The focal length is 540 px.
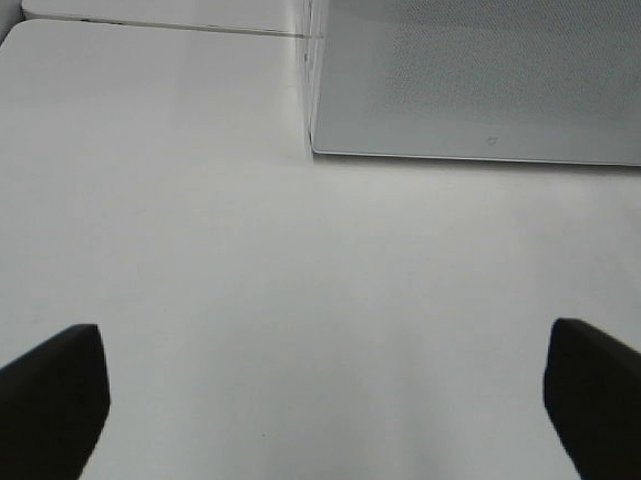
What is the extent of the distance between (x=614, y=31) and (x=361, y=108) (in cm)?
21.1

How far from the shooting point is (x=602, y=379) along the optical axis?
0.101 meters

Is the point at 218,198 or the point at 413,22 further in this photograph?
the point at 218,198

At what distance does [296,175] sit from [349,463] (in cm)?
26.5

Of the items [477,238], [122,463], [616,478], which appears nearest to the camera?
[616,478]

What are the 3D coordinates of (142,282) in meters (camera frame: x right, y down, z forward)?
(-0.139, 0.033, 0.432)

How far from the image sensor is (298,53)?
2.145ft

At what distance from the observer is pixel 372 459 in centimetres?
35.5

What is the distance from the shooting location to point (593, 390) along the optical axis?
0.104 meters

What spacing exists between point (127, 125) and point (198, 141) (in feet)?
0.245

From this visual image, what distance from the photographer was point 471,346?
1.349ft

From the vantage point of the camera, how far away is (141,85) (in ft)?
1.949

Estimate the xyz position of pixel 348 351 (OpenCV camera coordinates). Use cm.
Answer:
(2.0, 8.1, 40.3)

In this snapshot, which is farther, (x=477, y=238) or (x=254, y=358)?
(x=477, y=238)

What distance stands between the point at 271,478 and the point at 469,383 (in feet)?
0.495

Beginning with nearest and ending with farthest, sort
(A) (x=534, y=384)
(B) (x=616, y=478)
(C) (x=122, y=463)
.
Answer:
(B) (x=616, y=478) → (C) (x=122, y=463) → (A) (x=534, y=384)

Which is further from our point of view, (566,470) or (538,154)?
(538,154)

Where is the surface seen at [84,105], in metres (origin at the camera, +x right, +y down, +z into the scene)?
(-0.243, -0.139, 0.567)

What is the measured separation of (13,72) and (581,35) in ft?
1.851

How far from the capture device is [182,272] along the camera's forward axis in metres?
0.440

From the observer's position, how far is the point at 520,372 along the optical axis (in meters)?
0.400

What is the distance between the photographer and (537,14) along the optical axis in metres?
0.418

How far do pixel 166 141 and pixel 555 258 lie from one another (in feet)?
1.238
